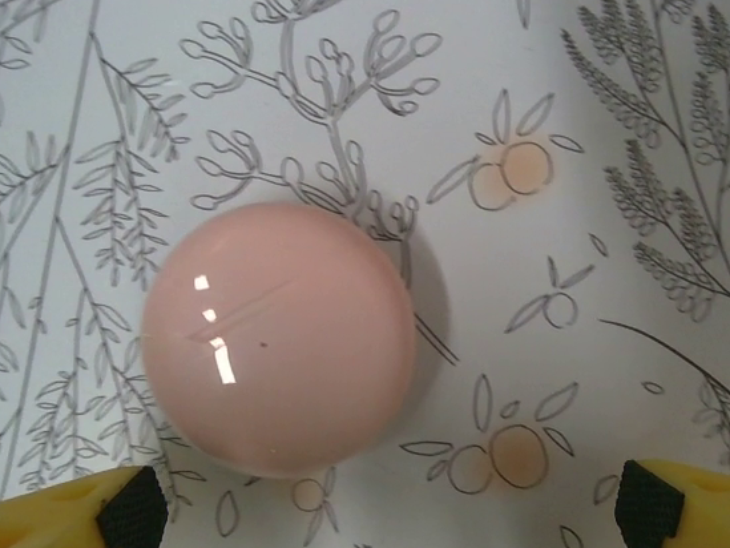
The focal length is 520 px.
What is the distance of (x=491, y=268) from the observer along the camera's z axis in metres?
0.103

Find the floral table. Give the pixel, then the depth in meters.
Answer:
(648, 132), 0.102 meters

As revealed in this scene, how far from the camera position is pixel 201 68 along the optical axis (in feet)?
0.367

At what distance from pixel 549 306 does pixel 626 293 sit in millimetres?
15

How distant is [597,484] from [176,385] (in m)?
0.082

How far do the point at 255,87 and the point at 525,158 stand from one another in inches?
2.27

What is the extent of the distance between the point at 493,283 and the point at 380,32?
5.7 cm

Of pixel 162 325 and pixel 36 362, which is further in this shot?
pixel 36 362

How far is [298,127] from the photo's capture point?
0.109m

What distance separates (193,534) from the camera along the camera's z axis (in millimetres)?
107

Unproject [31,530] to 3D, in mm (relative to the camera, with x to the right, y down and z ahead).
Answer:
(-45, 35, 70)

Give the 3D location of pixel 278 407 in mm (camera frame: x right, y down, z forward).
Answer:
(-15, 23, 91)

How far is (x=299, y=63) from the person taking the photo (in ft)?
0.360

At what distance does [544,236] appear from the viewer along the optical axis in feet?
0.337

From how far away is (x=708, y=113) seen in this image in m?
0.101

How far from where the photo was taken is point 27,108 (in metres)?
0.116

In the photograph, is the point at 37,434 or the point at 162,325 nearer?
the point at 162,325
